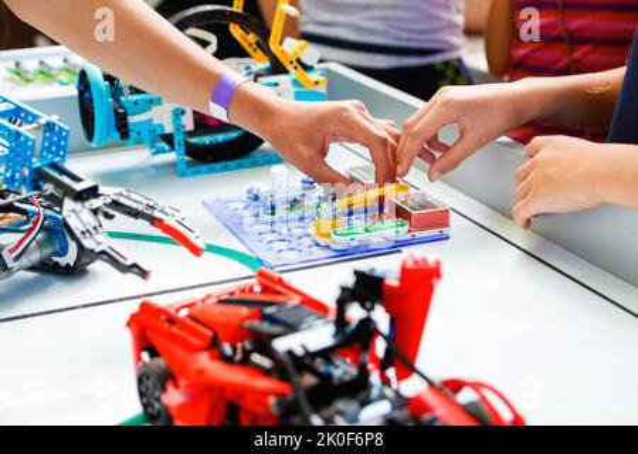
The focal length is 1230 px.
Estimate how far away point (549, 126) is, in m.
1.346
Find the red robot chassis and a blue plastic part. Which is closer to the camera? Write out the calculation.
Red robot chassis: at (301, 358), depth ≈ 88.3 cm
Blue plastic part: at (288, 227), depth ≈ 127.2 cm
Compare the depths: 88.3 < 127.2
Answer: red robot chassis
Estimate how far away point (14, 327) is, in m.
1.098
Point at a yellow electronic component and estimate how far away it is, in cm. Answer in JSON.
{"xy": [372, 196], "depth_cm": 125.8}
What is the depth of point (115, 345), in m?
1.072
